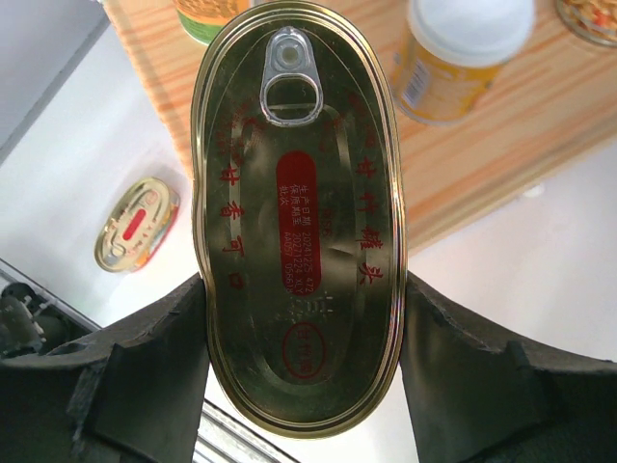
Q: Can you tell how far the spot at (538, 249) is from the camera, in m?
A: 0.552
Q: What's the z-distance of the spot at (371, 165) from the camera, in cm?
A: 12.3
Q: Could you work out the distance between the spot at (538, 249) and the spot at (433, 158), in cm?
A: 39.7
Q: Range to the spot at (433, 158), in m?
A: 0.255
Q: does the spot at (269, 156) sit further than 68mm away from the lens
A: Yes.
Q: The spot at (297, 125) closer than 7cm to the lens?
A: No.
